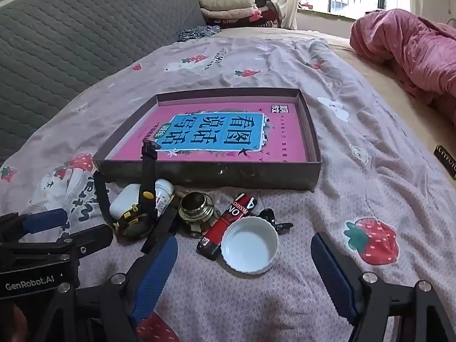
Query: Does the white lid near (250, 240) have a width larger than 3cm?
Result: Yep.
